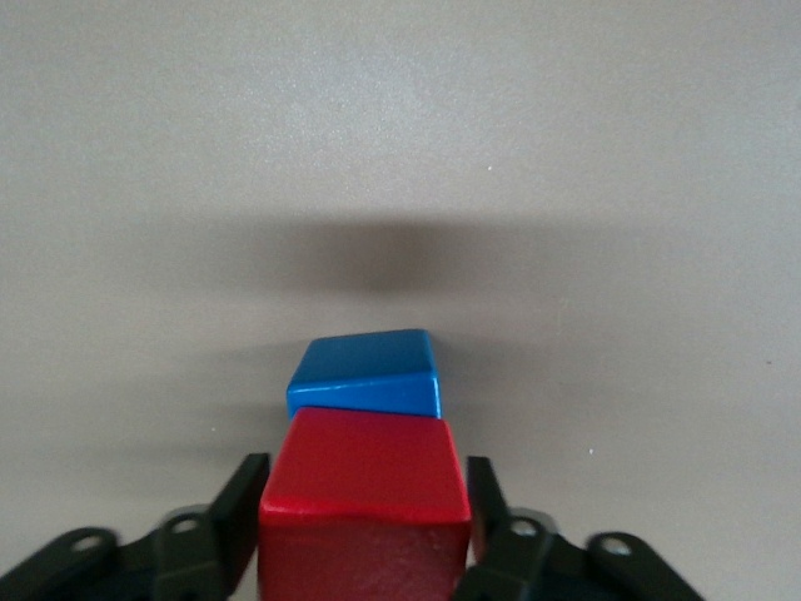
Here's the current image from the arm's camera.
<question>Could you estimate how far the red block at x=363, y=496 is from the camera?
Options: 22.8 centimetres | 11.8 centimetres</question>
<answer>11.8 centimetres</answer>
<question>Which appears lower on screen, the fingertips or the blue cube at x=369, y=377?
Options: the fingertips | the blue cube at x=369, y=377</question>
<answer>the fingertips</answer>
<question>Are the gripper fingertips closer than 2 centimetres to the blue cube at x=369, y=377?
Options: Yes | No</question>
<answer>No</answer>
